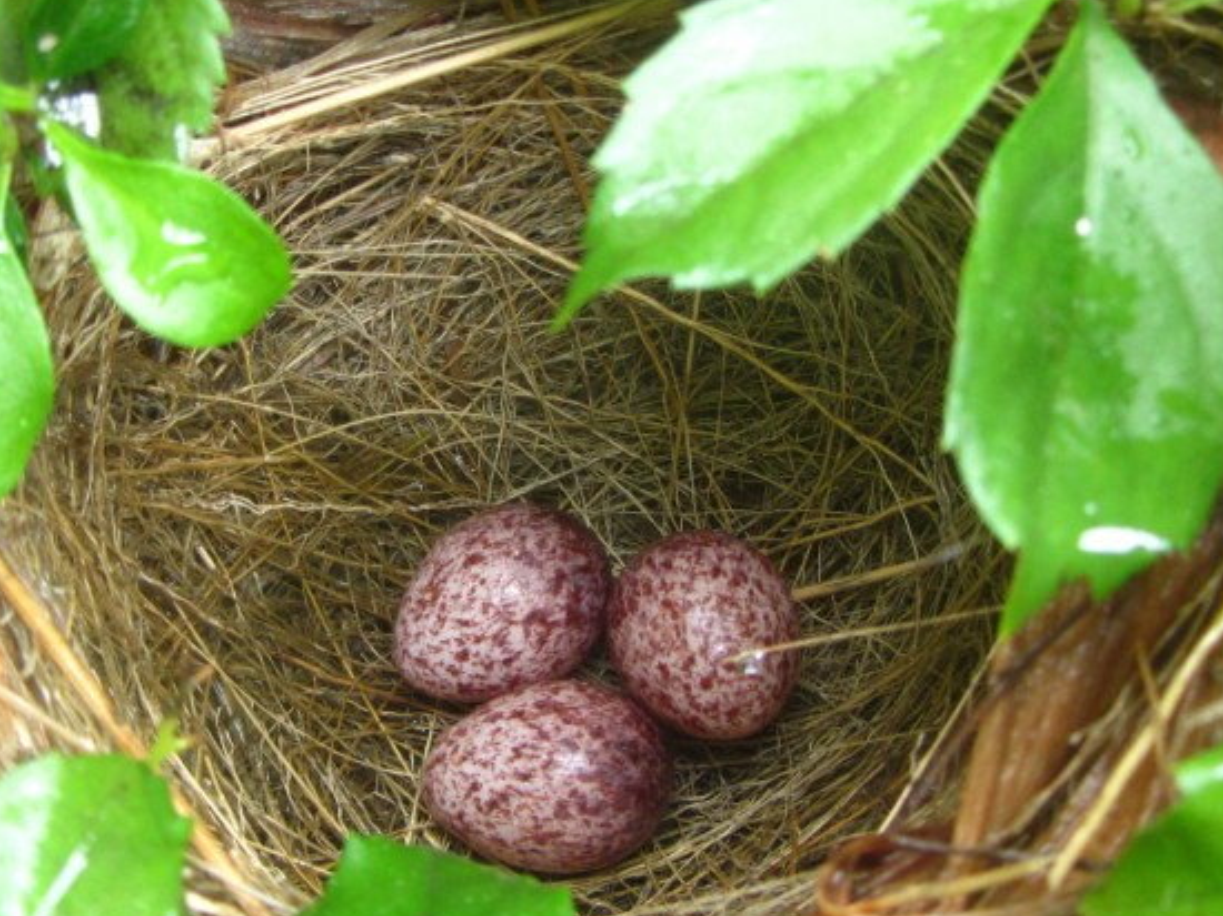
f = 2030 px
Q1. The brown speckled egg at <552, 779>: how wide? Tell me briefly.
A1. The brown speckled egg at <552, 779>: about 1.7 centimetres.

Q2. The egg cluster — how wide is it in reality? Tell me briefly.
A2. Somewhere near 3.3 centimetres.

